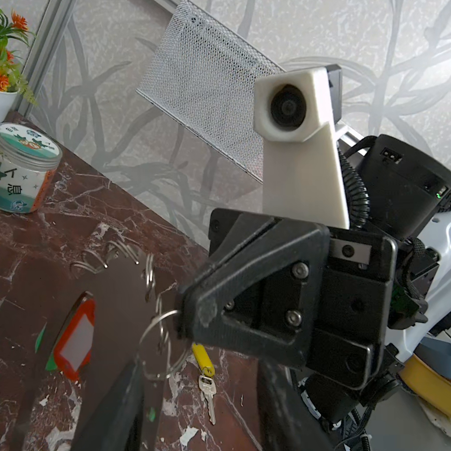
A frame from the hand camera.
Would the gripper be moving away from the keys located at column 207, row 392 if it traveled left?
yes
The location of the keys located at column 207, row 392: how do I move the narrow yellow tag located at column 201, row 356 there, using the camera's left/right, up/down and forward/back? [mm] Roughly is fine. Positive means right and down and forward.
7, 23, -38
